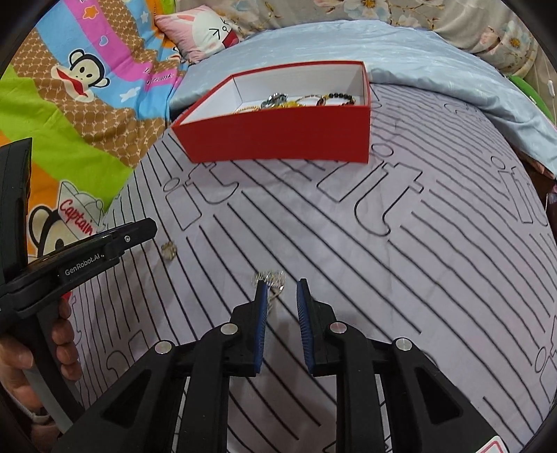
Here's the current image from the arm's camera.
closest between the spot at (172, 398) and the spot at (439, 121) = spot at (172, 398)
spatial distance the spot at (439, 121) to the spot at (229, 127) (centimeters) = 28.5
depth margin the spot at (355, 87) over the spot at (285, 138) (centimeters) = 6.8
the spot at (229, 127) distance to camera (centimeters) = 20.3
